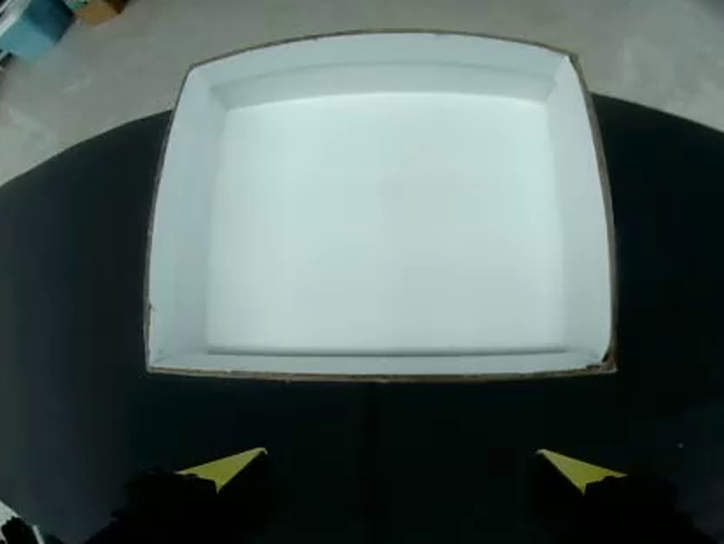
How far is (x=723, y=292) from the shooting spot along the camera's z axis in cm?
29.9

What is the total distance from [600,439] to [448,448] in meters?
0.171

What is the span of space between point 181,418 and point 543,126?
52.1cm

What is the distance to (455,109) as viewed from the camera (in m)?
0.366

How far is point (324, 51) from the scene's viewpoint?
0.309 meters

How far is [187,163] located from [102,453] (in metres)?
0.400

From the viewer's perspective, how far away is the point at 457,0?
46.4 cm

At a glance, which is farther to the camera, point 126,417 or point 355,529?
point 126,417

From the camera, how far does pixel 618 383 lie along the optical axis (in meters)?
0.309

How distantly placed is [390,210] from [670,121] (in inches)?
15.95

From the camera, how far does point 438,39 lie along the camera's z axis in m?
0.280

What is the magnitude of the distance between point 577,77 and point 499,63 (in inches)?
3.07

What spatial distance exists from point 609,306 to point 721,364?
0.283m

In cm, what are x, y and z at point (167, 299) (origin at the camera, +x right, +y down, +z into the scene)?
(-17.6, 2.0, 29.9)

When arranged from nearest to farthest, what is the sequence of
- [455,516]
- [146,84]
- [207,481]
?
[207,481], [455,516], [146,84]

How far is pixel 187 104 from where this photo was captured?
0.311m

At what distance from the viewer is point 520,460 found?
1.026 feet

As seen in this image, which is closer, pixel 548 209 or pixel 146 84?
pixel 548 209

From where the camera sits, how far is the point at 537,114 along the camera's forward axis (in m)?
0.354

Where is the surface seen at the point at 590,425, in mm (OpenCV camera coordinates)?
(237, 157, 307)

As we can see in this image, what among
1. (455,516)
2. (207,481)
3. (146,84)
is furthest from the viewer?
(146,84)

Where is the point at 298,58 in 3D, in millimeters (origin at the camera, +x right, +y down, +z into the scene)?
(-67, -210, 317)

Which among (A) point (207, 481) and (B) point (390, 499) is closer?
(A) point (207, 481)
